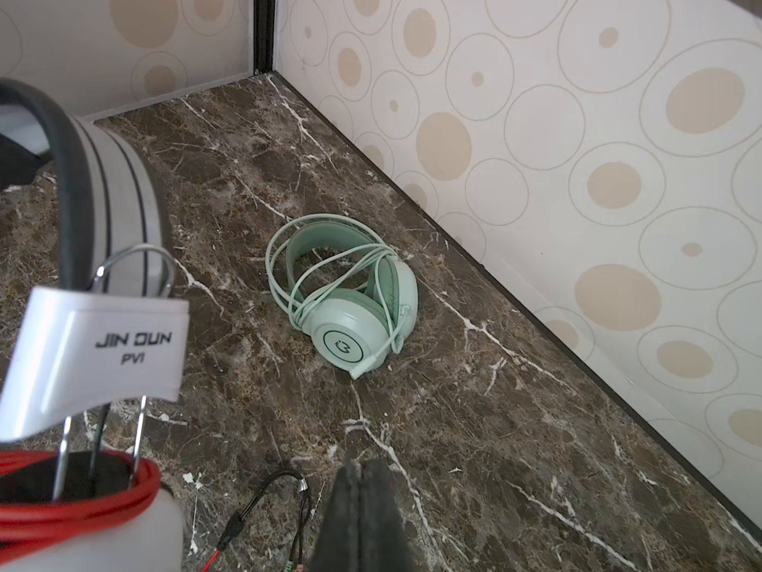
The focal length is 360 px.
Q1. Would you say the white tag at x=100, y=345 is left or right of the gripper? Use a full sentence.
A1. The lateral correction needed for the white tag at x=100, y=345 is to the left.

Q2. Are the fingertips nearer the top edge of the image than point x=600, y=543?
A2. Yes.

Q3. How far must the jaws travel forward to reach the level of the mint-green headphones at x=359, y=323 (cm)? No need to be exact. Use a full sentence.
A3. Projected onto the approach axis, the distance from the fingertips to the mint-green headphones at x=359, y=323 comes to 26cm.

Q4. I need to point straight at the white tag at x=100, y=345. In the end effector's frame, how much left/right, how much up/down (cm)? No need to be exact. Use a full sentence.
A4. Aligning the claw with the white tag at x=100, y=345 in the gripper's frame takes 7cm left and 3cm up.

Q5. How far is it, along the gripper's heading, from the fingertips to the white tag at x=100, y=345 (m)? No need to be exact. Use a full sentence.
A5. The forward distance from the fingertips along the tool axis to the white tag at x=100, y=345 is 0.02m.

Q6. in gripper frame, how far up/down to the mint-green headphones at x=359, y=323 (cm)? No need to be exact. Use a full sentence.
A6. In the end effector's frame, the vertical correction needed to align with the mint-green headphones at x=359, y=323 is 13cm down.

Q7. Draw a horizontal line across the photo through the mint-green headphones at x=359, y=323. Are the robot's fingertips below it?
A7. Yes.

